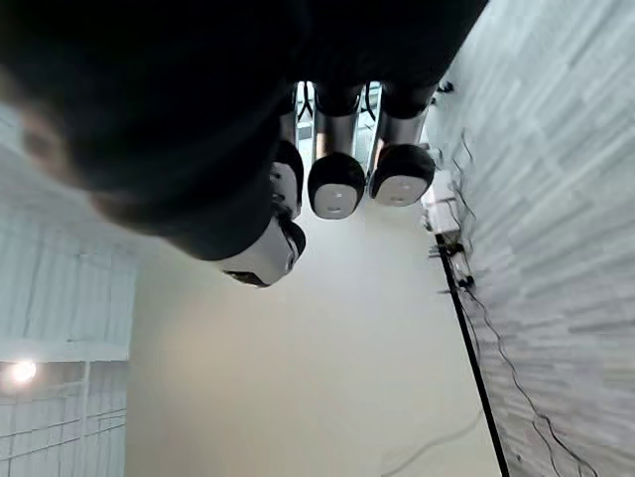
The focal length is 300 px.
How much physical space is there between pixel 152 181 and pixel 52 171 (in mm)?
23

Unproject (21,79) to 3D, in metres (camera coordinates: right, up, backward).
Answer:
(-0.052, 0.031, -0.053)

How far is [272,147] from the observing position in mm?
102

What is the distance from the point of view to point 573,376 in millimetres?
1289

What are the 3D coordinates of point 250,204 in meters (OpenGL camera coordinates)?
(-0.017, 0.014, -0.089)

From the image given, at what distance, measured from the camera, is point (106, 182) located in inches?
2.67

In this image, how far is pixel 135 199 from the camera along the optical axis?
7.2 cm

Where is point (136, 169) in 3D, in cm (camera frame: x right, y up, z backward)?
(-3.7, 1.7, -6.5)

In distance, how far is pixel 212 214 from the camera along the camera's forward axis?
0.270ft

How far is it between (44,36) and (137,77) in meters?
0.015

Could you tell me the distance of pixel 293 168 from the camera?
0.149 meters

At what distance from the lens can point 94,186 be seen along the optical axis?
6.9 centimetres

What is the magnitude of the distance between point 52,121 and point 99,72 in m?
0.016

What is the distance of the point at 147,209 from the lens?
7.5 centimetres

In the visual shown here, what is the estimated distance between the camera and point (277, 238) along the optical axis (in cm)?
14.5
